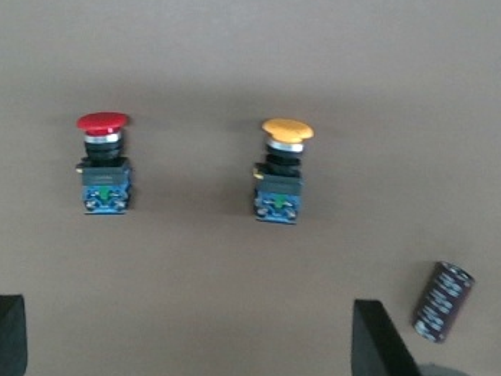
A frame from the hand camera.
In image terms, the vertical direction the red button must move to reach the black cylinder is down.
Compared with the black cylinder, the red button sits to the left in the photo.
